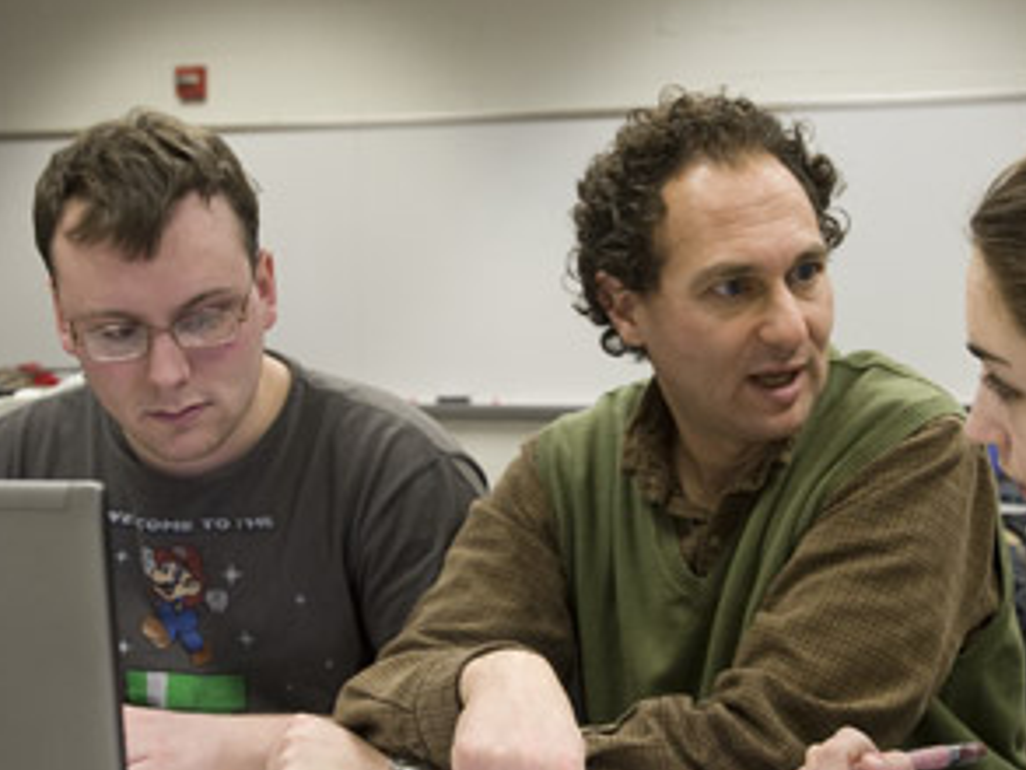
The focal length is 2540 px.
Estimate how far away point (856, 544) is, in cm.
165.3
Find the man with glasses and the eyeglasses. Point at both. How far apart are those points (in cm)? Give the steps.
Man with glasses: pixel (218, 456), depth ≈ 197.1 cm
Eyeglasses: pixel (180, 330), depth ≈ 187.7 cm
Gap across the image ≈ 8.9 cm
Depth gap = 197.1 - 187.7 = 9.4 cm
Straight-line distance = √(gap across the image² + depth gap²) = √(8.9² + 9.4²) = 12.9 cm
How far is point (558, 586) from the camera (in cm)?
179.9
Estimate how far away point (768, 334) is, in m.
1.750
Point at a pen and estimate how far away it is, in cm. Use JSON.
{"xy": [915, 757], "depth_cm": 145.6}
